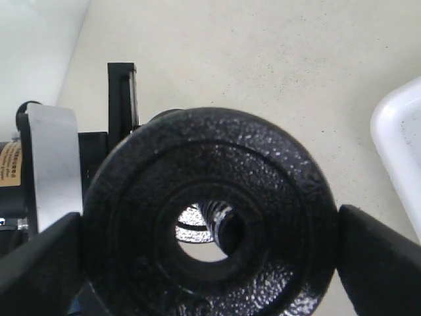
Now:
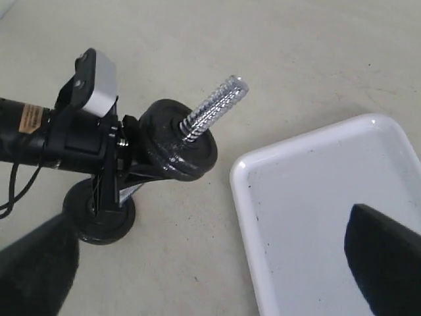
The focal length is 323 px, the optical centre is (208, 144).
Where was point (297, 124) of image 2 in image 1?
out of view
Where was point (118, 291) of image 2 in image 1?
hidden
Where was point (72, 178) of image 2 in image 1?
hidden
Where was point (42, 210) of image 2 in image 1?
hidden
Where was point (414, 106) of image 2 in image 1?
out of view
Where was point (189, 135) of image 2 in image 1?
moved
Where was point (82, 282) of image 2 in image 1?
hidden
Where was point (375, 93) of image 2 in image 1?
out of view
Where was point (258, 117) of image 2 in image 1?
[401, 32]
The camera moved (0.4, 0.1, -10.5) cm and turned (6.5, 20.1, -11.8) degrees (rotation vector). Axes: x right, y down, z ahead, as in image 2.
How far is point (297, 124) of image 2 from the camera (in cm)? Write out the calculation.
Match in image 1: out of view, so can't triangulate
Estimated depth ≈ 41.0 cm
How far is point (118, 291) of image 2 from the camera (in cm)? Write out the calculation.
Match in image 1: hidden, so can't triangulate
Estimated depth ≈ 41.8 cm
